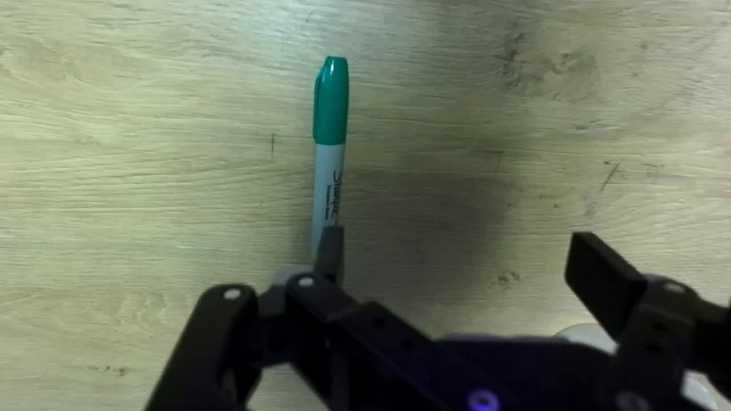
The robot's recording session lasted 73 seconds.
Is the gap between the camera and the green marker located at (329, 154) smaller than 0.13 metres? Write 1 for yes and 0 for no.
0
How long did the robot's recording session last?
The recording session lasted 73 seconds.
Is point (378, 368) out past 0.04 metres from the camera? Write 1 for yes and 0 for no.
1
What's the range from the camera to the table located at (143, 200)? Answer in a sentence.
The table located at (143, 200) is at a depth of 0.278 metres.
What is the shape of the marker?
Long and cylindrical
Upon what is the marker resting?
The marker is resting on a light wood-grain surface.
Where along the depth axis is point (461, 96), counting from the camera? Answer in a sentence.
The estimated depth of point (461, 96) from the camera is 0.275 metres.
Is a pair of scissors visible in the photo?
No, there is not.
